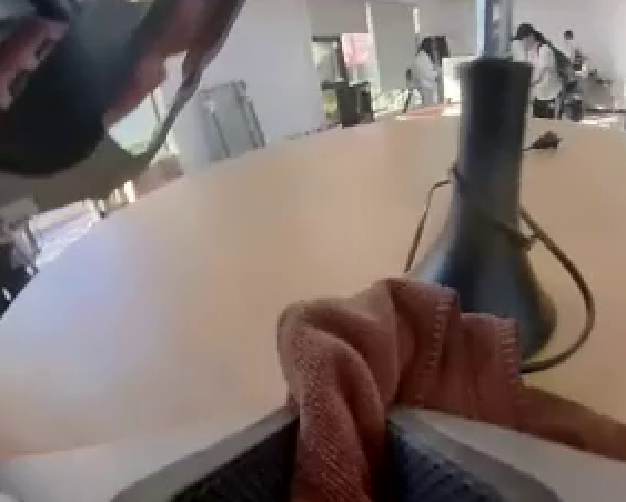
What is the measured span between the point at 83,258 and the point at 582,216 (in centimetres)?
57.3

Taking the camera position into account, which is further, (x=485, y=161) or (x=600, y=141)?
(x=600, y=141)

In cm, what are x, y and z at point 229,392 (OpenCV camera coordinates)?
(-4.6, 7.7, 17.4)

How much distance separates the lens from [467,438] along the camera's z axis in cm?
7.3

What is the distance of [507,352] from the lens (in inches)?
4.22

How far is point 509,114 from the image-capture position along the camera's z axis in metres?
0.124

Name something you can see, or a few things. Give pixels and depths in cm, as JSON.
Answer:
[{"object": "reddish cloth", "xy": [387, 352], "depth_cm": 10.2}]

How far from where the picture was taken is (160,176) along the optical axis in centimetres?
337.8

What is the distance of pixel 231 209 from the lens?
0.447 metres

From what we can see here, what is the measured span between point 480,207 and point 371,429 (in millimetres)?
110

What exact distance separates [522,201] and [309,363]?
0.963 feet

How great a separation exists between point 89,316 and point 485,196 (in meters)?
0.328

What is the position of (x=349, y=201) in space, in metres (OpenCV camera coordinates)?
(0.042, -0.058, 0.382)

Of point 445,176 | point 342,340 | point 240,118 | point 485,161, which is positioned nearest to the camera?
point 342,340

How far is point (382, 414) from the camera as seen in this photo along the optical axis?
3.72 inches

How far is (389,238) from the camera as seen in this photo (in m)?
0.283

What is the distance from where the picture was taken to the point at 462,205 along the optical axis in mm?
152

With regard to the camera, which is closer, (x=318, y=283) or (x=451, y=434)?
(x=451, y=434)
